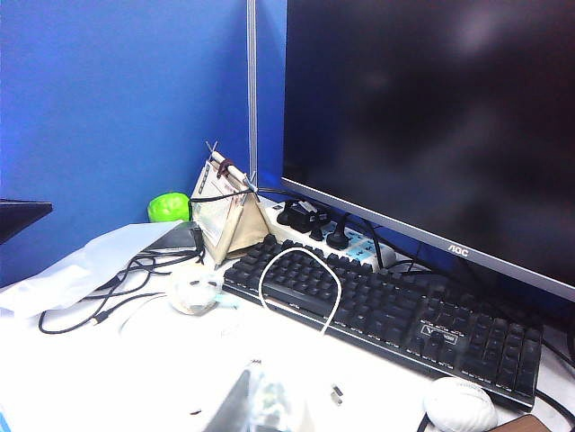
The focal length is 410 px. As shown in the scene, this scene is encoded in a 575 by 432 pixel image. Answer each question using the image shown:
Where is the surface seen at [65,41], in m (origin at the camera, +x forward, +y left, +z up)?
(0.591, 0.328, 0.249)

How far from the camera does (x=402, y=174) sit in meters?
0.524

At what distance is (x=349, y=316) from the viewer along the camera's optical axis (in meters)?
0.543

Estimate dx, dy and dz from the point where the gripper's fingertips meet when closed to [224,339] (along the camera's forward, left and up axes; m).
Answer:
(0.450, 0.082, -0.129)

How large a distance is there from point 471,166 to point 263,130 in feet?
1.804

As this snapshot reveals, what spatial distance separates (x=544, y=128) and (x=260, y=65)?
0.603 metres

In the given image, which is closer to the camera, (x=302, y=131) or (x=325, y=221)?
(x=302, y=131)

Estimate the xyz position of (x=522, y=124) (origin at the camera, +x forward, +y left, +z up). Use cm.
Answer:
(41.2, -23.0, 9.0)

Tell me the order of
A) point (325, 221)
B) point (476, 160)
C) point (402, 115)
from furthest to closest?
1. point (325, 221)
2. point (402, 115)
3. point (476, 160)

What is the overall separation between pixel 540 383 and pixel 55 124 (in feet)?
2.455

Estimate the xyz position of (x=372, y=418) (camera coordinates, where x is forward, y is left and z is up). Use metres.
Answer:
(0.446, -0.087, -0.220)

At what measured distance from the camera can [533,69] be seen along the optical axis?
39.0 cm

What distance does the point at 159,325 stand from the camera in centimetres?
56.7

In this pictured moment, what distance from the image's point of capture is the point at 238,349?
0.530 m

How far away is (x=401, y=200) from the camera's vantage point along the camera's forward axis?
53.7cm

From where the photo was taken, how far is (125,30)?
65.0cm

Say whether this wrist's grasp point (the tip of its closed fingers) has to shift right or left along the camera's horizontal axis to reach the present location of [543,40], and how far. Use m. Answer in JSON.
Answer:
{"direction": "right", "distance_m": 0.240}

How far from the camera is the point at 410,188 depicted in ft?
1.716

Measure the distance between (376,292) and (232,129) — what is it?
49.2 cm

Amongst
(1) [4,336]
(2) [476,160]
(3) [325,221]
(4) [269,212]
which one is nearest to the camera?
(2) [476,160]

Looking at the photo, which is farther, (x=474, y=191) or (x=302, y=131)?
(x=302, y=131)

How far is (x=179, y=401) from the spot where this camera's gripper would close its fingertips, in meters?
0.417

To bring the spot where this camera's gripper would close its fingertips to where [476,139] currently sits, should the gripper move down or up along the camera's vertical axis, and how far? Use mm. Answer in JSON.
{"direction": "up", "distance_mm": 119}

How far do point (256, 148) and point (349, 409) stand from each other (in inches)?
24.69

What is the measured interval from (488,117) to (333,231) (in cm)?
34.4

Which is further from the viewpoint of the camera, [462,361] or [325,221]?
[325,221]

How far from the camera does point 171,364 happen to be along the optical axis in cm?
50.6
